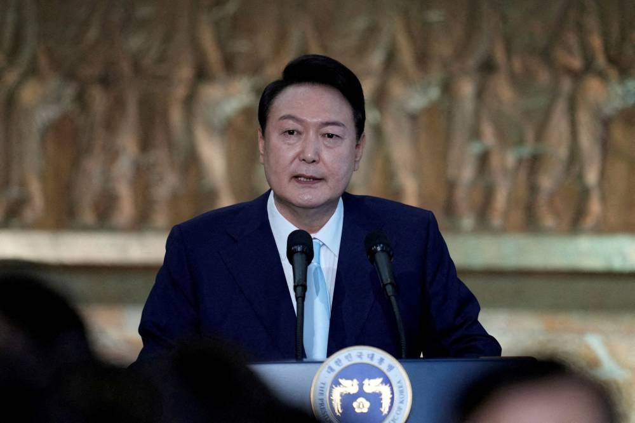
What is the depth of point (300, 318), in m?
5.945
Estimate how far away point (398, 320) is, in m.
5.975
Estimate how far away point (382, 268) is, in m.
6.011
